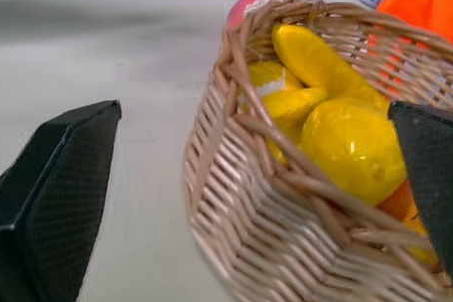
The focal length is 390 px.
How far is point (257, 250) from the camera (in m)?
0.18
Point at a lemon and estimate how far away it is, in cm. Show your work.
Position in the image: (349, 136)
Opposite edges: (317, 106), (397, 186)
Span in the image = √((397 − 317)² + (186 − 106)²) = 113 px
Physical span ≈ 5.6 cm
Depth = focal length × physical span ÷ span in the image = 390 × 5.6 ÷ 113 = 19.3 cm
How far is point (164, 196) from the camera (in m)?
0.24
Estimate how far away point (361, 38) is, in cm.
28.3
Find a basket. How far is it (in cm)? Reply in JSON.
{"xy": [320, 263], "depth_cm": 15.2}
